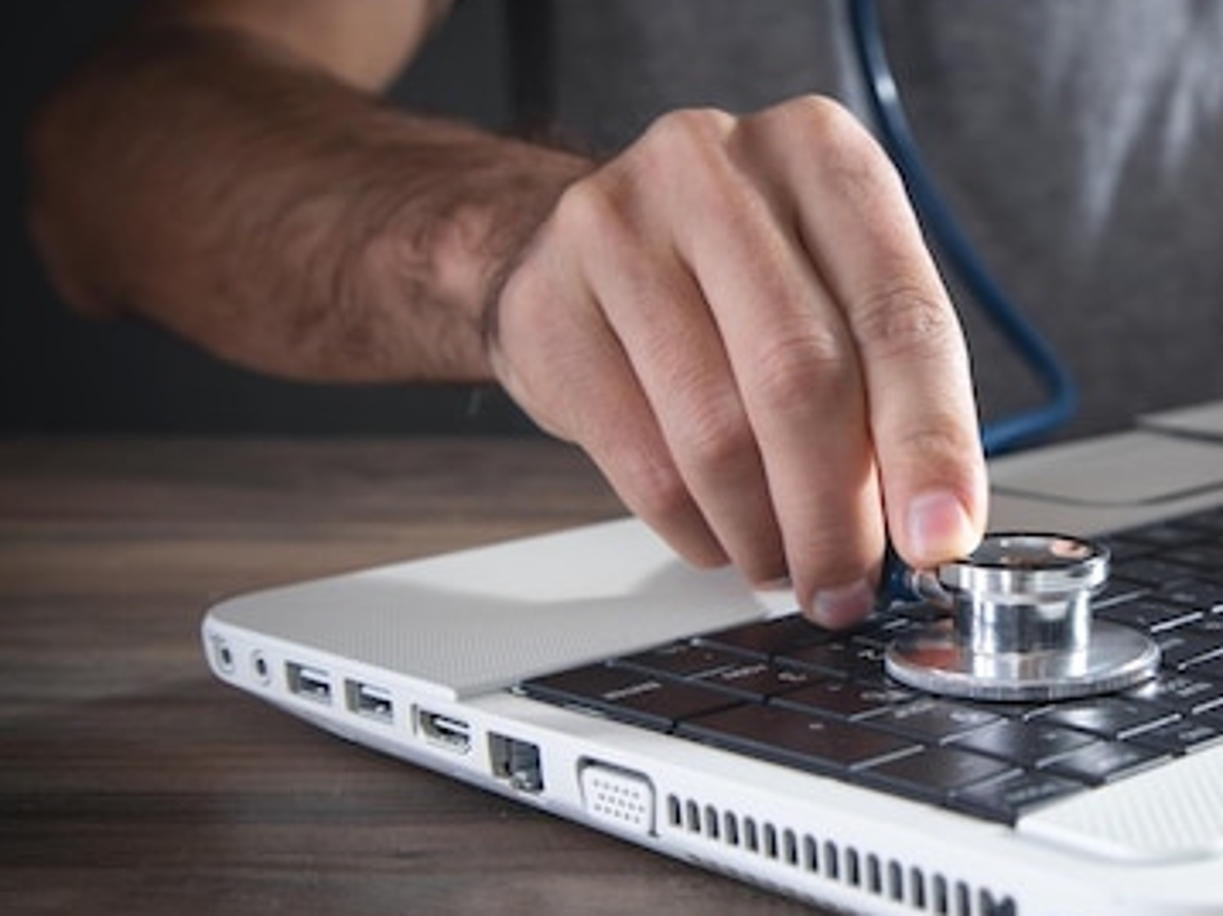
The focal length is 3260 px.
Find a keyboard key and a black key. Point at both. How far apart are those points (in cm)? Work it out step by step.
Keyboard key: pixel (797, 736), depth: about 52.2 cm
Black key: pixel (626, 695), depth: about 55.2 cm
Gap across the image: about 3.1 cm
Depth gap = 55.2 - 52.2 = 3.0 cm
Straight-line distance = sqrt(gap across the image^2 + depth gap^2) = sqrt(3.1^2 + 3.0^2) = 4.3 cm
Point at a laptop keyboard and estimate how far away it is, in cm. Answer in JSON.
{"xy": [1204, 620], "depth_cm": 60.2}
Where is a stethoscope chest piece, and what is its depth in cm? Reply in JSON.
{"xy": [1023, 627], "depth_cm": 55.7}
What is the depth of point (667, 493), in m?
0.633
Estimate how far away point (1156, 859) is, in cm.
47.0
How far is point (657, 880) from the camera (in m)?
0.528
